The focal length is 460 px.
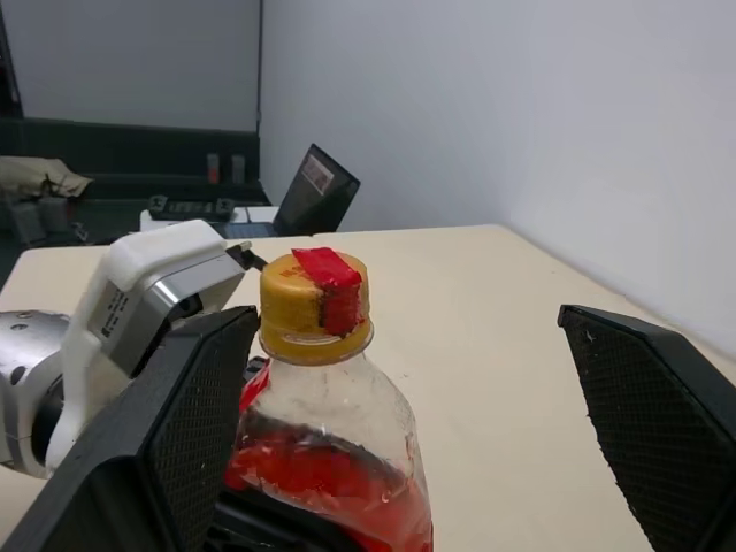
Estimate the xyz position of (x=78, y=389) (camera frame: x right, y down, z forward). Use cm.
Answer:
(-9.1, 3.6, 14.5)

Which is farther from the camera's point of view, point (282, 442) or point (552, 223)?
point (552, 223)

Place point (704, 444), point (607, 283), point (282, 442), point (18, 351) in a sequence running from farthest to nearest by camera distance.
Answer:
1. point (607, 283)
2. point (18, 351)
3. point (282, 442)
4. point (704, 444)

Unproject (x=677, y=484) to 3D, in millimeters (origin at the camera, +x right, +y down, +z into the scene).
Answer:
(48, 31, 67)

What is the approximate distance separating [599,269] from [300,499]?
2.282 ft

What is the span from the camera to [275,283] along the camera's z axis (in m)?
0.10

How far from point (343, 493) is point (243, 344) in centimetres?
5.6

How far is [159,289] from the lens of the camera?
12.7 cm

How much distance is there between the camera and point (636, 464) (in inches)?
3.00

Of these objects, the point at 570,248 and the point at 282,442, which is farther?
the point at 570,248

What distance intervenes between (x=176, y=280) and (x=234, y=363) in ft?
0.19

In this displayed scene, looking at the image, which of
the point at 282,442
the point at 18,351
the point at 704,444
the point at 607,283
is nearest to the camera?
the point at 704,444

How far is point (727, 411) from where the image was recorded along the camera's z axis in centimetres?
6.1

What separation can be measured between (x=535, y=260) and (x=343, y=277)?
27.78 inches

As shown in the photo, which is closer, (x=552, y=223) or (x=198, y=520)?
(x=198, y=520)

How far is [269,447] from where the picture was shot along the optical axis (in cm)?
12.3

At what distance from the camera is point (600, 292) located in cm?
67.1

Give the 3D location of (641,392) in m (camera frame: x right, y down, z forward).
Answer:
(0.047, 0.019, 0.075)

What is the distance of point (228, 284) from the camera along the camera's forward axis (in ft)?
0.50

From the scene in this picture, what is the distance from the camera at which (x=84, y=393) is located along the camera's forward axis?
5.70 inches

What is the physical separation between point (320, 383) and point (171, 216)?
1.02 m

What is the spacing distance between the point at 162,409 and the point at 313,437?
0.06 meters

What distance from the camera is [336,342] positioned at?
103 millimetres
